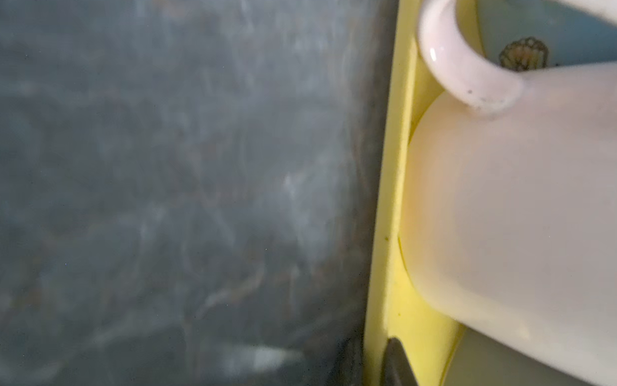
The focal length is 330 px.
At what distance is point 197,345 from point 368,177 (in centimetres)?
5.4

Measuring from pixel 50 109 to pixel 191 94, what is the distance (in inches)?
0.84

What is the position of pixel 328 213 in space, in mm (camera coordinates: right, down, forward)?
(6, 5, 90)

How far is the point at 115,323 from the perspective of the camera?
0.235 ft

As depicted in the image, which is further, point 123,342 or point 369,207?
point 369,207

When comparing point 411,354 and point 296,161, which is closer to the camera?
point 296,161

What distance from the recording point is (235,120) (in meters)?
0.076

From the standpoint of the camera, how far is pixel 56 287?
6.7 cm

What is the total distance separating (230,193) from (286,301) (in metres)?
0.029

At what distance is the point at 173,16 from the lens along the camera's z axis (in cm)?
6.9

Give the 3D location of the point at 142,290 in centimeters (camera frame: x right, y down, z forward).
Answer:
(-3.1, 1.7, 7.3)

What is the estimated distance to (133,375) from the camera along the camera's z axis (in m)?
0.075

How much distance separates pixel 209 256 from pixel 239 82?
3.6 centimetres

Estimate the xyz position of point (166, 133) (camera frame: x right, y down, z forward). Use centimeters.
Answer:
(-2.7, -1.1, 7.1)

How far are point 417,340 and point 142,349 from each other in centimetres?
7.7

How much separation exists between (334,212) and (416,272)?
30 millimetres

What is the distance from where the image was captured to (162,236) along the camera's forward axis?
7.3cm

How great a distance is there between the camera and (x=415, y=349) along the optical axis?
0.109m

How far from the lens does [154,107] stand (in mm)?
70

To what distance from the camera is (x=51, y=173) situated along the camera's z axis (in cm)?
6.5
